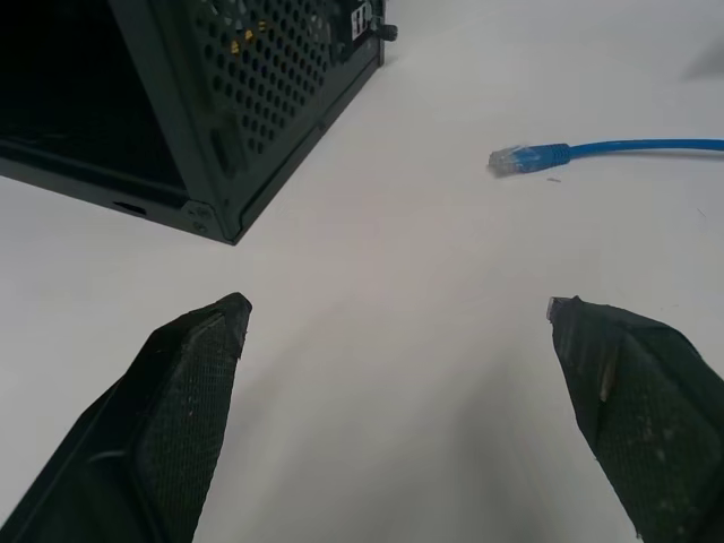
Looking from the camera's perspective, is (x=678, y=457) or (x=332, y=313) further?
(x=332, y=313)

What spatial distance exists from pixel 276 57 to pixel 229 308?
0.470 ft

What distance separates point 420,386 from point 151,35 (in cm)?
13.6

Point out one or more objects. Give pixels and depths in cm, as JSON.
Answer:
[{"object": "plug", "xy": [516, 160], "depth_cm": 21.9}]

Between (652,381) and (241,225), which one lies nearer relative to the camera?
(652,381)

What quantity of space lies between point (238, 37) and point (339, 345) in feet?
0.391

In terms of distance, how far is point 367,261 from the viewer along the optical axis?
19.0 centimetres

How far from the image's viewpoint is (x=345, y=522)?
4.54 inches

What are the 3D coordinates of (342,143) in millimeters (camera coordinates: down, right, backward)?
(-74, -11, -250)

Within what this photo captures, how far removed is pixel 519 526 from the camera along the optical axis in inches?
4.11

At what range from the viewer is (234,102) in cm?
17.2

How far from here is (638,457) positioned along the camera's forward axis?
69 millimetres

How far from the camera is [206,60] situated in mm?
150

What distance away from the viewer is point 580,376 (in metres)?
0.087

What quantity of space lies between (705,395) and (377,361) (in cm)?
10.4

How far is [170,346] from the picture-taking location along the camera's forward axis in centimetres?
7.2

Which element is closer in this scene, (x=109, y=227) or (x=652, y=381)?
(x=652, y=381)

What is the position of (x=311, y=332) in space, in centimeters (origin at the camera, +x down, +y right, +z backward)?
(2.1, -1.9, -16.5)
